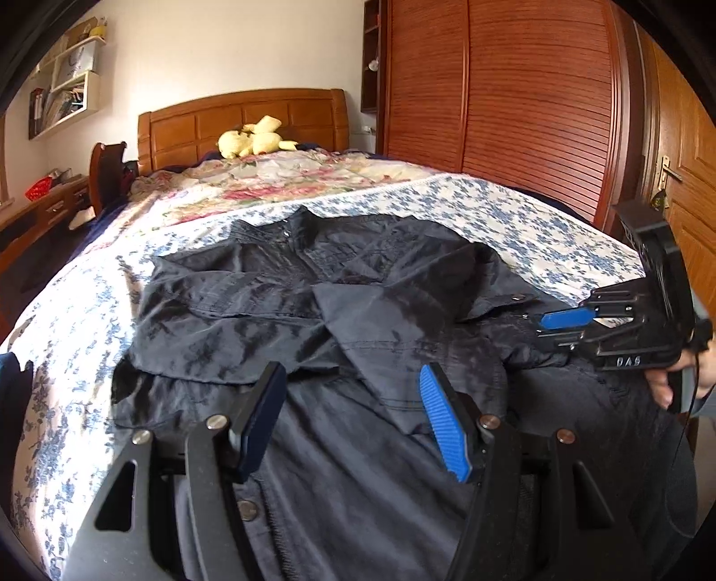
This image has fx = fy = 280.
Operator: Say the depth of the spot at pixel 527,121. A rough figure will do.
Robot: approx. 28 in
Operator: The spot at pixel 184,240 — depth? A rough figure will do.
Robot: approx. 20 in
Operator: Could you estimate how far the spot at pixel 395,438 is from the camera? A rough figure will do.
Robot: approx. 6 in
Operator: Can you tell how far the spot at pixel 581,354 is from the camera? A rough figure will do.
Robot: approx. 8 in
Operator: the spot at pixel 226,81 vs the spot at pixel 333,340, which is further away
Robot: the spot at pixel 226,81
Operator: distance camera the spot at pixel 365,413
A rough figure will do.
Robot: approx. 7 in
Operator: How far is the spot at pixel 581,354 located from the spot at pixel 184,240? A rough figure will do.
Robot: approx. 27 in
